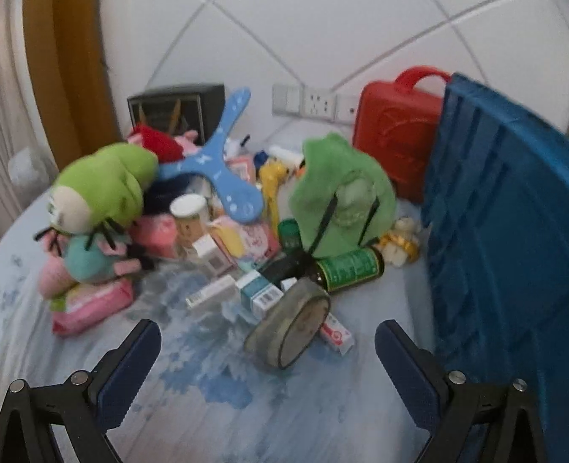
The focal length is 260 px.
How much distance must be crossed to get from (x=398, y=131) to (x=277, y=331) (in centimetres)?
38.6

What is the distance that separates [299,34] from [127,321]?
0.639 m

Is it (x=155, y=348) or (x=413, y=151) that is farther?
(x=413, y=151)

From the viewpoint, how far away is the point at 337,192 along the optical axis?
321 mm

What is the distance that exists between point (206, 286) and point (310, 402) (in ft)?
0.660

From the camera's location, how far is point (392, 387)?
24.0 centimetres

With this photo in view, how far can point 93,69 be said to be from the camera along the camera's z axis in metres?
0.533

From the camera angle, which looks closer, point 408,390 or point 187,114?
point 408,390

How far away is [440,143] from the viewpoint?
0.949ft

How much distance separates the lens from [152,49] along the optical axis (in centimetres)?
54.8

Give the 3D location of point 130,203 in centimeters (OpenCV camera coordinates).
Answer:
(-18.5, -3.6, 27.6)

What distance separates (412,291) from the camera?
1.099 feet

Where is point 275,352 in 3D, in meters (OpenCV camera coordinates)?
(-0.008, 0.117, 0.235)

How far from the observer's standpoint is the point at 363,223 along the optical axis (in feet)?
1.196

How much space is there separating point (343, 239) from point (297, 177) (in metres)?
0.192

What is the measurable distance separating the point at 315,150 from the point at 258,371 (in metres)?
0.262

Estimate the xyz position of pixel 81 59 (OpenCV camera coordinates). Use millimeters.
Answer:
(-609, -548, 484)

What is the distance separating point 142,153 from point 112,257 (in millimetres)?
159

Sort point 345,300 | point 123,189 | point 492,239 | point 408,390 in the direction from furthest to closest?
point 345,300 → point 123,189 → point 492,239 → point 408,390

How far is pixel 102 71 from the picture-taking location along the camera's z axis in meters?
0.579

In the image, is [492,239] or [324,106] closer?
[492,239]

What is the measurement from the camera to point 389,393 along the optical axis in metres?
0.235

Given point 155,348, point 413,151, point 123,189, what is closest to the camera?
point 155,348
